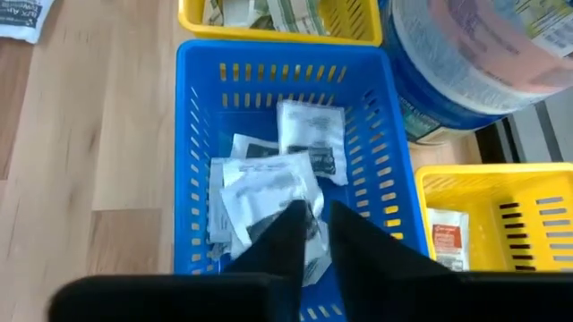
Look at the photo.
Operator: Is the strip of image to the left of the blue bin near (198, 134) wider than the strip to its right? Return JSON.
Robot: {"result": "no"}
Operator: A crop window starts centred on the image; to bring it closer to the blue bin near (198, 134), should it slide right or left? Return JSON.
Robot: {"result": "left"}
